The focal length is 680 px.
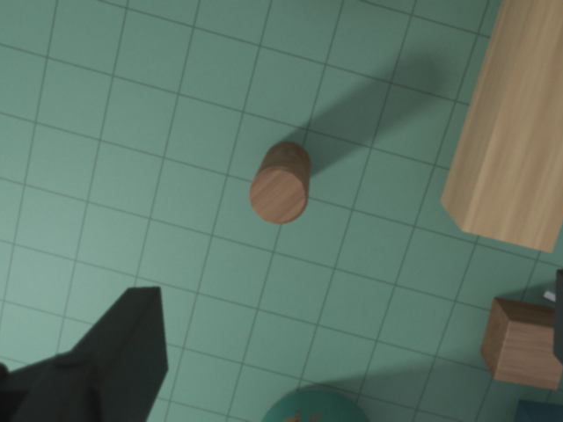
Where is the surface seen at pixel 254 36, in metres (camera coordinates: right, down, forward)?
(-0.013, -0.086, 0.335)

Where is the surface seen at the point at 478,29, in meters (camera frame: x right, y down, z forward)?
(0.096, -0.088, 0.328)

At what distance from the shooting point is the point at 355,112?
34.1 cm

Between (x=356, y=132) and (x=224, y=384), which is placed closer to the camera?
(x=356, y=132)

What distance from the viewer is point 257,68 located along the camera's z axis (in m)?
0.34

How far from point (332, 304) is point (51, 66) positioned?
0.19 m

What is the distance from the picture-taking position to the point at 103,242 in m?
0.36

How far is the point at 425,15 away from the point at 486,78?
4.4cm

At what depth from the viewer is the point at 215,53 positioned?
0.34m

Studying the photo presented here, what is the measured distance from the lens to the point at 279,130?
34.5cm

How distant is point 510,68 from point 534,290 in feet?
0.44

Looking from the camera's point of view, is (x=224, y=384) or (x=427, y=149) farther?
(x=224, y=384)

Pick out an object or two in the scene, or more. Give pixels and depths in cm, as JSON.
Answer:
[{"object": "cylinder", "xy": [281, 184], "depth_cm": 27.6}, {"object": "block", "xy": [533, 119], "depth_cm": 28.3}, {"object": "cube", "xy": [521, 344], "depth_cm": 33.1}]

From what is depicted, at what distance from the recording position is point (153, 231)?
0.36m

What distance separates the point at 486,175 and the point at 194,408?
0.688ft

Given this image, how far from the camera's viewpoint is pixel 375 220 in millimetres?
354

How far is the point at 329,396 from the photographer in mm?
367
